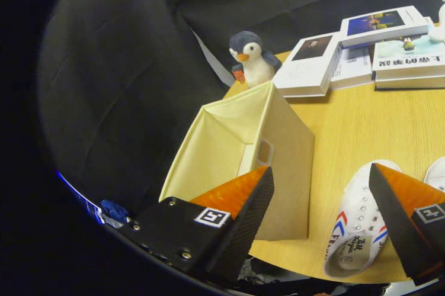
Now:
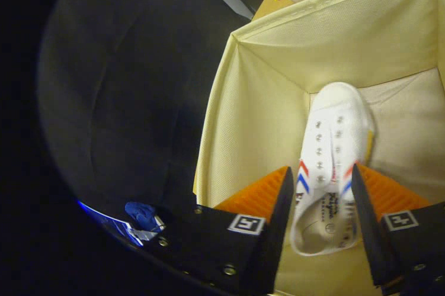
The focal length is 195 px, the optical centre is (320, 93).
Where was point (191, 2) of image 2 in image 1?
[188, 65]
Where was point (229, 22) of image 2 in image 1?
[215, 86]
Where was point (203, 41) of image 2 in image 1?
[193, 98]
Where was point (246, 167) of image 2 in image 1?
[192, 163]
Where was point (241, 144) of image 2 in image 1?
[193, 153]
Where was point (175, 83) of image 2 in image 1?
[167, 126]
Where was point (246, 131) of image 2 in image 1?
[197, 149]
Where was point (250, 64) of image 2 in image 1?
[205, 122]
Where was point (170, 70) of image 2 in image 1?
[165, 116]
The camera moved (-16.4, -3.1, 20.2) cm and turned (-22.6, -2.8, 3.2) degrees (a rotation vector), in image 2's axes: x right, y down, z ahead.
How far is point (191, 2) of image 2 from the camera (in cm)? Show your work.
Same point in image 1: (188, 65)
Lens distortion: too large to triangulate
Depth by eye ≈ 62.7 cm
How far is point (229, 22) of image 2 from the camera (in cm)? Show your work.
Same point in image 1: (215, 86)
Lens distortion: too large to triangulate
Depth by eye ≈ 82.7 cm
